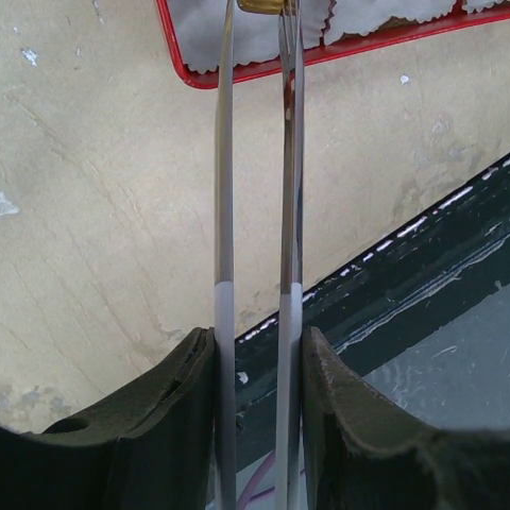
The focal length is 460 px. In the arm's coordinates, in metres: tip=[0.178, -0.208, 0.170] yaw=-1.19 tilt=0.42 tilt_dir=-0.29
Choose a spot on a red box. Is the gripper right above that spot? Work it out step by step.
Red box: at (354, 45)
Going straight down, the gripper lands at: (201, 178)
Gap right in the image ≈ 0.079 m
Gap up in the image ≈ 0.076 m
Image right, in the arm's axes = (cos(yaw), sin(yaw)) = (cos(-1.19), sin(-1.19)) = (0.372, -0.928)
Image up, in the arm's axes = (-sin(yaw), cos(yaw)) = (0.928, 0.372)
Move = gap right * image right + gap up * image up = 0.079 * (0.372, -0.928) + 0.076 * (0.928, 0.372) = (0.100, -0.045) m
Goal = tip + move = (0.178, -0.208) + (0.100, -0.045) = (0.278, -0.253) m
Distance to move = sqrt(0.100^2 + (-0.045)^2) = 0.110 m
Lined up (within 0.02 m)? 0.110 >= 0.02, so no
